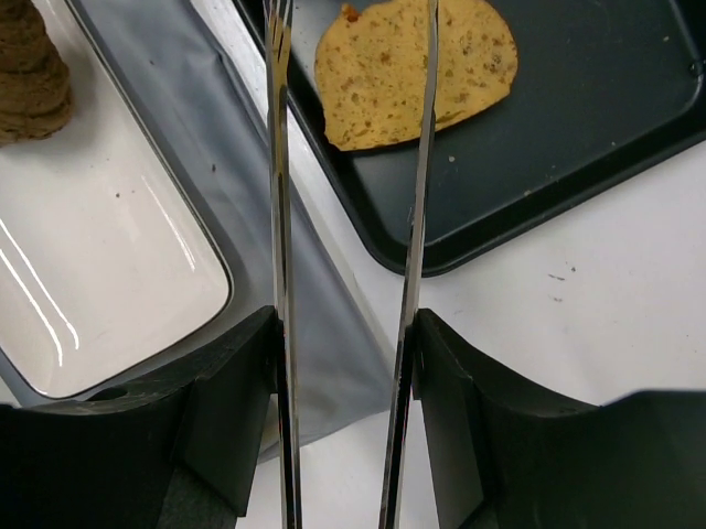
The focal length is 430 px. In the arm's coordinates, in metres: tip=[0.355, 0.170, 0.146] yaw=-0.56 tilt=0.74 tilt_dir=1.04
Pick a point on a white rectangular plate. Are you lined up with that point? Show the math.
White rectangular plate: pixel (111, 269)
Going straight down, the gripper lands at: (359, 264)
Offset right in the picture: about -0.157 m
Offset up in the picture: about -0.004 m
Picture right, in the arm's axes = (cos(yaw), sin(yaw)) = (cos(-0.56), sin(-0.56)) = (0.847, -0.531)
Picture up, in the arm's axes = (-sin(yaw), cos(yaw)) = (0.531, 0.847)
Move = offset right * picture right + offset up * picture up = -0.157 * (0.847, -0.531) + (-0.004) * (0.531, 0.847) = (-0.135, 0.080) m
Goal = tip + move = (0.355, 0.170) + (-0.135, 0.080) = (0.220, 0.250) m
Distance to move = sqrt((-0.135)^2 + 0.080^2) = 0.157 m
Lined up (within 0.02 m)? 0.157 >= 0.02, so no
